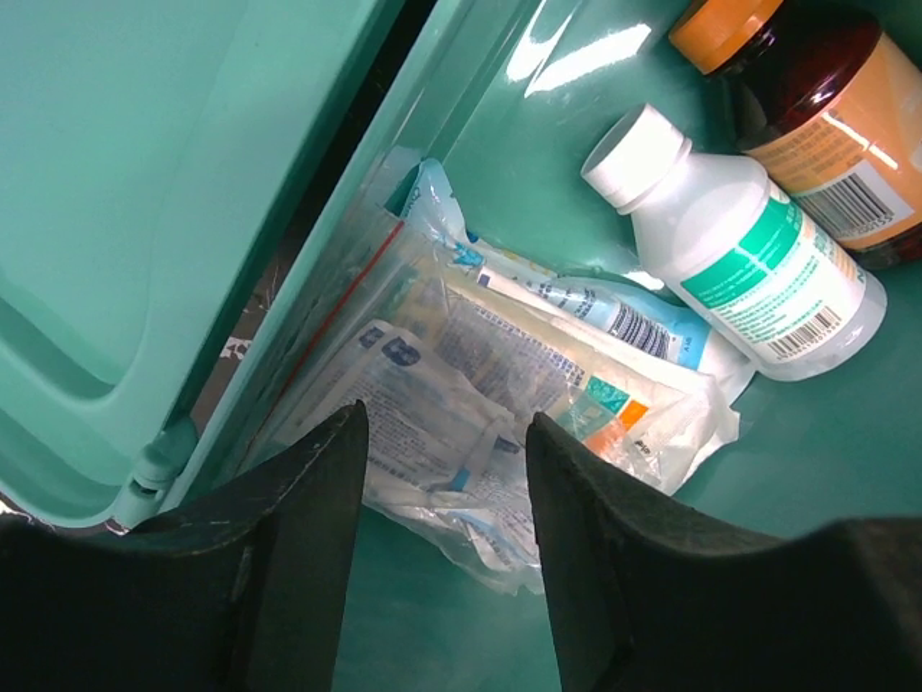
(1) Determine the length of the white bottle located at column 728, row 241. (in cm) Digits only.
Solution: 10.2
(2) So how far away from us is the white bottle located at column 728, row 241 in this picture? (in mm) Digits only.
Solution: 163
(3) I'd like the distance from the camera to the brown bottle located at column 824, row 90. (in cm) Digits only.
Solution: 14.8
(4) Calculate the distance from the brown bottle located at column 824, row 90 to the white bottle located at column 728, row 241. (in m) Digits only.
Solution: 0.045
